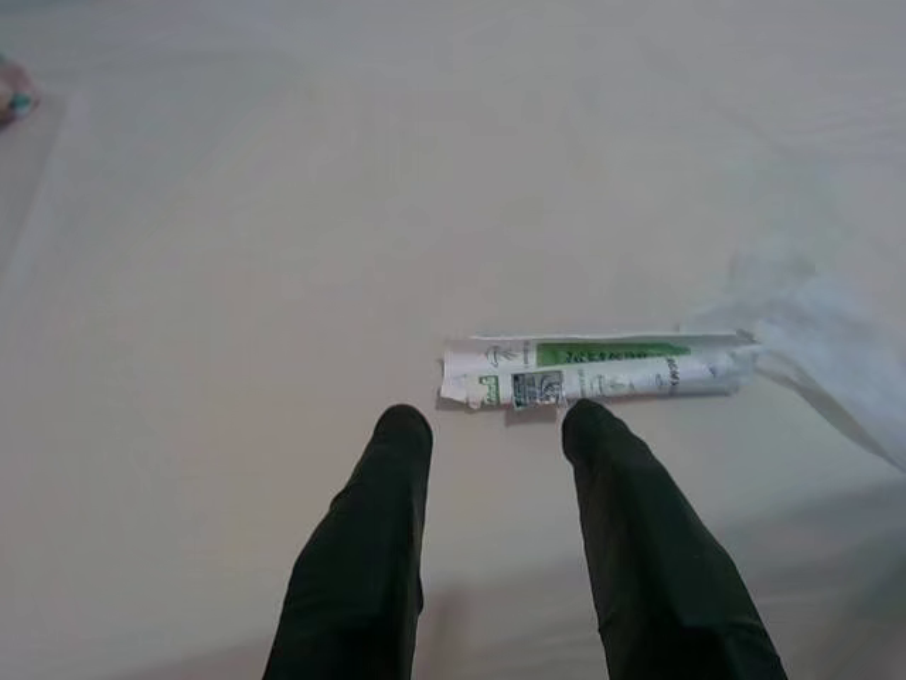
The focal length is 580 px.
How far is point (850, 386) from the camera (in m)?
0.260
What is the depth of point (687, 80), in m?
0.473
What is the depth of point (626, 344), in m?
0.281
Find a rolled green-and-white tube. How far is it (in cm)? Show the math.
Location: (592, 371)
Edge pixels: (441, 374), (751, 368)
Size in pixels = √((751 - 441)² + (374 - 368)²) = 310 px
Actual size ≈ 14.5 cm
Distance = focal length · actual size / size in pixels = 580 · 14.5 / 310 = 27.1 cm
